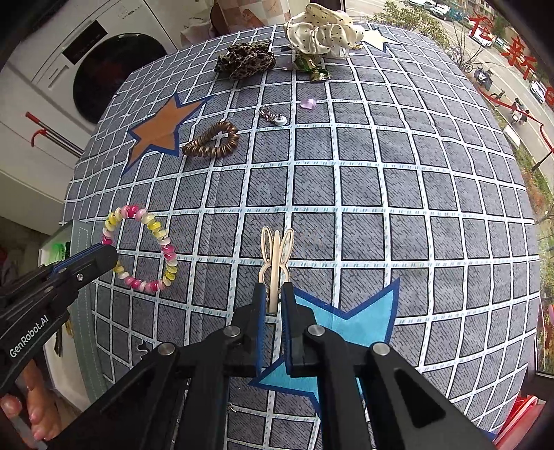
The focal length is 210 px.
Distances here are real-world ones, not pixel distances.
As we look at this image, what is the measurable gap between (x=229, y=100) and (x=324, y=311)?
0.823 feet

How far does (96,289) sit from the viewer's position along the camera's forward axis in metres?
0.201

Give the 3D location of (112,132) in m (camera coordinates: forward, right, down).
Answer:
(0.281, -0.299, -0.196)

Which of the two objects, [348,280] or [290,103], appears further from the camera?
[290,103]

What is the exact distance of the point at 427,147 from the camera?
0.154 m

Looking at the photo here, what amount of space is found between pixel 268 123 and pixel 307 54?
0.119m

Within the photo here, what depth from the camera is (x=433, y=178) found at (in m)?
0.147

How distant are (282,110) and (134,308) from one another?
0.853 ft

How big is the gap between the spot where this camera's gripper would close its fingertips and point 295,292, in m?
0.029

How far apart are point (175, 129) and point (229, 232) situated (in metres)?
0.172

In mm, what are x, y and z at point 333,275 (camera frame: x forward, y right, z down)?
(149, 46, 29)

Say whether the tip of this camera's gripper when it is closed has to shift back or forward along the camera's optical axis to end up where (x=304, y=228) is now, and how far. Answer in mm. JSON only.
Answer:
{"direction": "forward", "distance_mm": 34}

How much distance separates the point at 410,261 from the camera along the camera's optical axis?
138 millimetres

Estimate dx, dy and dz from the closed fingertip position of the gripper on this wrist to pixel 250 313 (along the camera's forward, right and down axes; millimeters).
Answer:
(-40, -10, -3)

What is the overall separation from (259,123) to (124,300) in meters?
0.241

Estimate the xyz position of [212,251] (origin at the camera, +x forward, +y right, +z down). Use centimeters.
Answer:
(17.5, -5.0, 1.3)

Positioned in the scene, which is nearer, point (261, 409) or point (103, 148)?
point (261, 409)

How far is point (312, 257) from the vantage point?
0.156 metres

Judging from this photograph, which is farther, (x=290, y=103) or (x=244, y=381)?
(x=290, y=103)

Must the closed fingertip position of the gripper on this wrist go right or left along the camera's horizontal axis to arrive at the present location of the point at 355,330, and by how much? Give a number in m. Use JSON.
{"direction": "right", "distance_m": 0.060}

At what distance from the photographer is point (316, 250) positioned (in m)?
0.157

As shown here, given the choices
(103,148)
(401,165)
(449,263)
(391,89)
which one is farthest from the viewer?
(103,148)

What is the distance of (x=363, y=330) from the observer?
13.4 centimetres

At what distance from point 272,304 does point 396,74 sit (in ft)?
1.029

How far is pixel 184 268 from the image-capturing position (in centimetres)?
17.7

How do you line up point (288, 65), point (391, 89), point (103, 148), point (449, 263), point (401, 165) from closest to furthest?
point (449, 263)
point (401, 165)
point (391, 89)
point (288, 65)
point (103, 148)

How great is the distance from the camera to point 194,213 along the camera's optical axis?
18.8 centimetres
